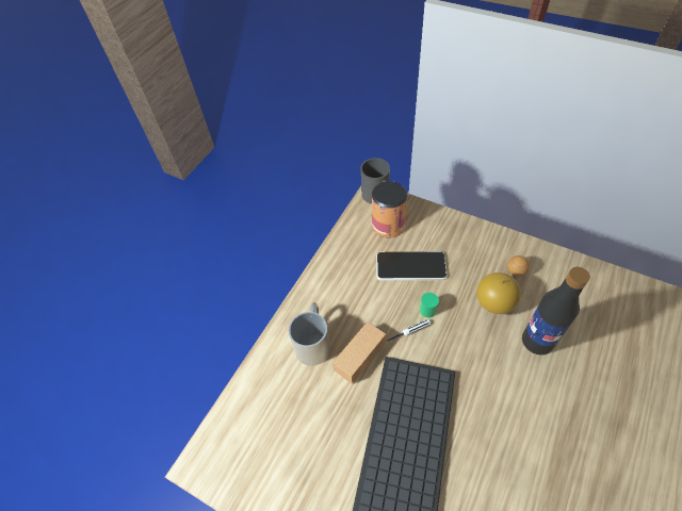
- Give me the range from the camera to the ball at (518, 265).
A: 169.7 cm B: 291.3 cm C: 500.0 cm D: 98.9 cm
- D
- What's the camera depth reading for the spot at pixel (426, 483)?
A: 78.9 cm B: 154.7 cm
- A
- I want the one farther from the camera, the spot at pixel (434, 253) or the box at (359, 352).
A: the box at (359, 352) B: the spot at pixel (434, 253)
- B
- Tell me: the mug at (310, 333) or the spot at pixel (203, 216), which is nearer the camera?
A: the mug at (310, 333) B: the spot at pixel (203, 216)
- A
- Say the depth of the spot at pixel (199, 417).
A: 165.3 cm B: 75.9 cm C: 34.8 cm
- A
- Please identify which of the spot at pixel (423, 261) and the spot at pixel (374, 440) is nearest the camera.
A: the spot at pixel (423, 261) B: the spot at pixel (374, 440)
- B
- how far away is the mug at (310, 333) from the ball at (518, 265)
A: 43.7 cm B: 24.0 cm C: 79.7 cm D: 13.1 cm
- A
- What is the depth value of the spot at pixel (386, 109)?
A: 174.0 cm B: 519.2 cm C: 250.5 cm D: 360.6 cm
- C
